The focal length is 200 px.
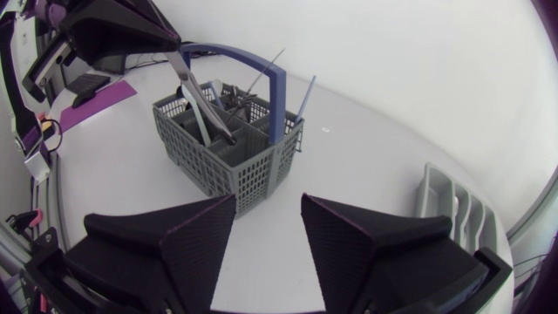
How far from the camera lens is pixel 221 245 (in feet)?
0.309

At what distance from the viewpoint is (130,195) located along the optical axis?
28.1 centimetres

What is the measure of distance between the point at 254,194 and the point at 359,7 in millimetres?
670

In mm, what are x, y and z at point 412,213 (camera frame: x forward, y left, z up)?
(308, -285, -133)

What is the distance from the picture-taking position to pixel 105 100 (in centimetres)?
53.6

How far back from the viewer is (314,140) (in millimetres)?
459

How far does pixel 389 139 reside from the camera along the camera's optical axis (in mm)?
503

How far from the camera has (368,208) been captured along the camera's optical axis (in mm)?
319

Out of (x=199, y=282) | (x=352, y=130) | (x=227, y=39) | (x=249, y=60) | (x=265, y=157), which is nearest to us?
(x=199, y=282)

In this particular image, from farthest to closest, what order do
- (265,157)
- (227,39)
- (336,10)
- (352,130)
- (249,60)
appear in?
(227,39)
(336,10)
(352,130)
(265,157)
(249,60)

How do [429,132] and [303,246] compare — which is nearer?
[303,246]

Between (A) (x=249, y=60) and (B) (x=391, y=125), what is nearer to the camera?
(A) (x=249, y=60)

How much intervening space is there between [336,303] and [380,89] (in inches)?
27.41

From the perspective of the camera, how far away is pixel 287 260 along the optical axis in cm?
24.0

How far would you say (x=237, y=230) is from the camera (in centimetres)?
26.9

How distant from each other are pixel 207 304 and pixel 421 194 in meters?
0.403

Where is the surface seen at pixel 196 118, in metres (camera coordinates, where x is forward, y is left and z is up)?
(0.316, 0.126, 0.049)

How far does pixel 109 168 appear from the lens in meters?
0.316

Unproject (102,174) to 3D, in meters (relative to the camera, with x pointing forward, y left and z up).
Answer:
(0.300, 0.352, -0.058)

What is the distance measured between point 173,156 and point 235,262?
0.222 metres

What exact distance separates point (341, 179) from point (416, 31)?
535mm

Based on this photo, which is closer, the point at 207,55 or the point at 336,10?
the point at 336,10

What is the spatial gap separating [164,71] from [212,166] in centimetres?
77.0
